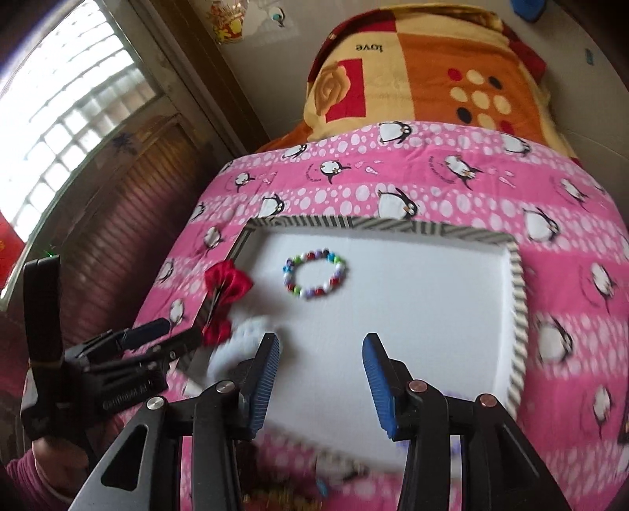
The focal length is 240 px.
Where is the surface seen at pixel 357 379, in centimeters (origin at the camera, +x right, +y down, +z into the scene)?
(3.7, 9.0, 20.4)

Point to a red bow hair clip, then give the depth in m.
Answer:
(225, 293), 0.251 m

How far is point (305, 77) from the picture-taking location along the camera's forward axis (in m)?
0.493

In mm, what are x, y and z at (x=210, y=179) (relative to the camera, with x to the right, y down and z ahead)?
(-312, -294, 625)

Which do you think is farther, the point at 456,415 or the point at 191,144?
the point at 191,144

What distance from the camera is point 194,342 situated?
0.178 m

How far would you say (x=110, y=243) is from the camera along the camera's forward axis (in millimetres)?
392

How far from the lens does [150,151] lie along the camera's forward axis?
426mm

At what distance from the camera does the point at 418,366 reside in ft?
0.624

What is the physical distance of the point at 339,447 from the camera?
175 millimetres

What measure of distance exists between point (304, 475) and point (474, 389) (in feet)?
0.559

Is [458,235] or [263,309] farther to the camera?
[263,309]

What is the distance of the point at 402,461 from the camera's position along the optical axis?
0.150 meters

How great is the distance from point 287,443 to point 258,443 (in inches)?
1.31

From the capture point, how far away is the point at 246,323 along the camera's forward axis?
0.779 feet

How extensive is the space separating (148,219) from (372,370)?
1.998 feet

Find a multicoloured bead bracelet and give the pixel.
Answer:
(315,273)

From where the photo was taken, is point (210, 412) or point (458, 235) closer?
point (210, 412)

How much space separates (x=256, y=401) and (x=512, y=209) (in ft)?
1.039
